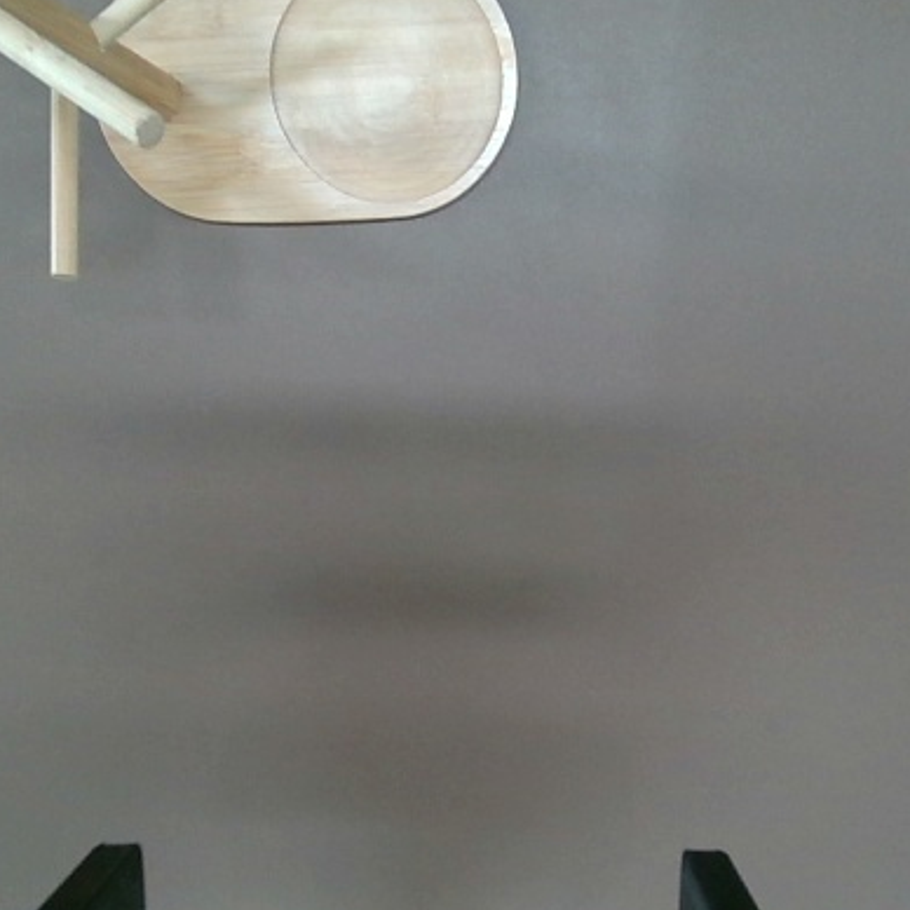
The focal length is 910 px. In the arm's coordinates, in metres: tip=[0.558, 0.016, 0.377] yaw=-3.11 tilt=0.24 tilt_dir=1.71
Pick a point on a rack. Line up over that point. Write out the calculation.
Rack: at (327, 64)
Spot straight below the gripper: (436, 417)
Gap right in the image ≈ -0.050 m
Gap up in the image ≈ 0.186 m
Image right, in the arm's axes = (cos(yaw), sin(yaw)) = (cos(-3.11), sin(-3.11)) = (-1.000, -0.032)
Image up, in the arm's axes = (-sin(yaw), cos(yaw)) = (0.032, -1.000)
Move = gap right × image right + gap up × image up = -0.050 × (-1.000, -0.032) + 0.186 × (0.032, -1.000) = (0.056, -0.184) m
Goal = tip + move = (0.558, 0.016) + (0.056, -0.184) = (0.614, -0.168) m
Distance to move = √(0.056² + (-0.184)²) = 0.192 m
Lined up before moving (within 0.02 m)? 0.192 ≥ 0.02, so no
